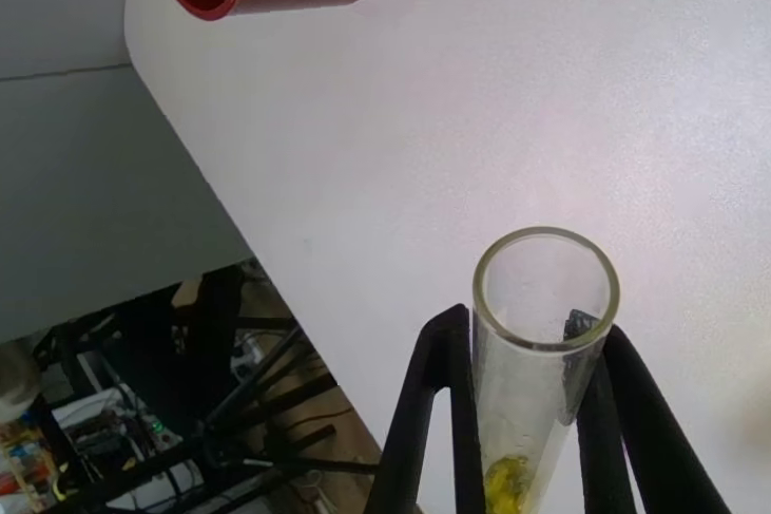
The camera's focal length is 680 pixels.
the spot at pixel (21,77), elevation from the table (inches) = 3.0
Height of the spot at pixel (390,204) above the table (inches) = 0.0
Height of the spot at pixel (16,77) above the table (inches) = 3.2
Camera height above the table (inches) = 8.9
